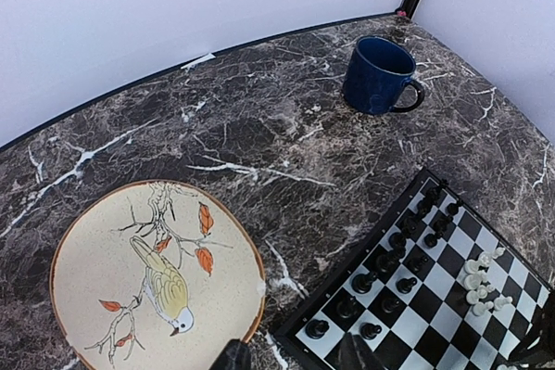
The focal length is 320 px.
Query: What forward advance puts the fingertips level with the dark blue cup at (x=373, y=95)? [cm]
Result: 36.3
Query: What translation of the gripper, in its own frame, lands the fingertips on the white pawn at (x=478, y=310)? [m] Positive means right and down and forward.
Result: [0.205, 0.158, 0.144]
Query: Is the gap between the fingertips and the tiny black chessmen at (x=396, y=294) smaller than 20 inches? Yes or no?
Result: yes
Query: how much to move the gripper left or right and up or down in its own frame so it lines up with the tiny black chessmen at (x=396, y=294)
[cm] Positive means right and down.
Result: [10.2, 13.1]
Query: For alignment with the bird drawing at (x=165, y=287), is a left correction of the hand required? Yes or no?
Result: yes
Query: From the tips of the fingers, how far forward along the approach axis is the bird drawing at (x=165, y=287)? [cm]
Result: 13.8
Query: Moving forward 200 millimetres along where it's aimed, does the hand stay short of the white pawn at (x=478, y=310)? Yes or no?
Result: no
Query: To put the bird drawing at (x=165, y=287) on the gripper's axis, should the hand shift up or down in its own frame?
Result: down
